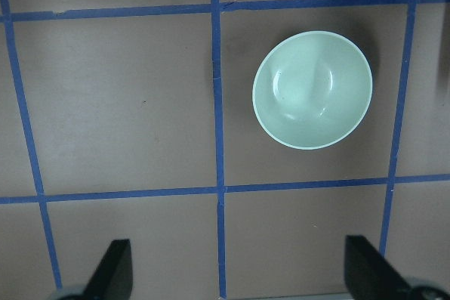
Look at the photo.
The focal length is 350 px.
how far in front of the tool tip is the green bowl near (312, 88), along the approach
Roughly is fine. 11 inches
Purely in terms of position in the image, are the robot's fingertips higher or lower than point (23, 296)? Higher
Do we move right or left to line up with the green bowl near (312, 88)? Right
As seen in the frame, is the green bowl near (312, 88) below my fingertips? No
